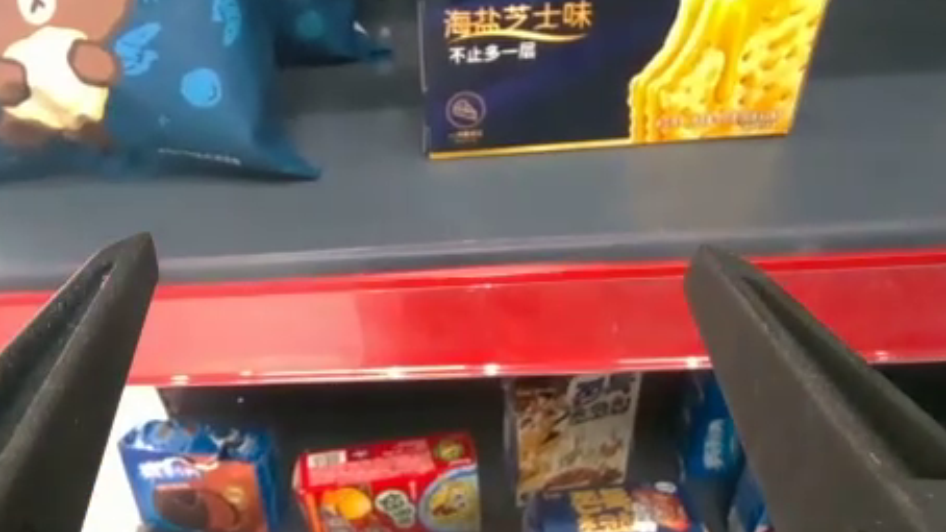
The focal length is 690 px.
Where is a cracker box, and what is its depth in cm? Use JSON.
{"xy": [630, 34], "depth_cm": 28.3}
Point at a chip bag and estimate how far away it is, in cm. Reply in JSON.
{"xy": [96, 44], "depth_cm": 28.0}
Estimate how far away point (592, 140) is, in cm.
31.4
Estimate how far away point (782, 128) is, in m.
0.311
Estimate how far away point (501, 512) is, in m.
0.611
